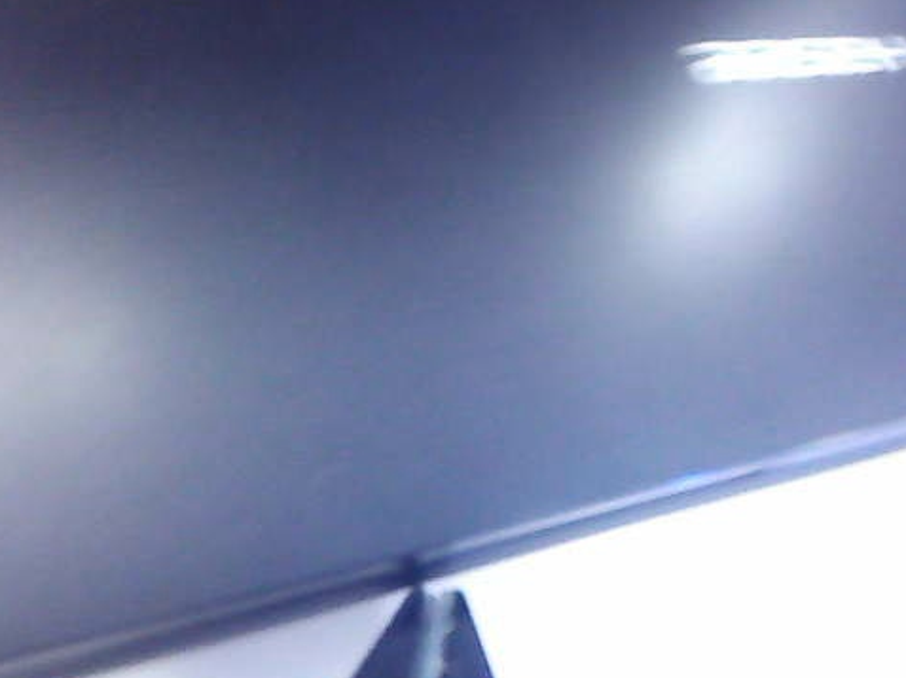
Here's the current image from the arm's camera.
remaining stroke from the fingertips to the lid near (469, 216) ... 5 centimeters
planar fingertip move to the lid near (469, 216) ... right: 0 centimeters, up: 2 centimeters
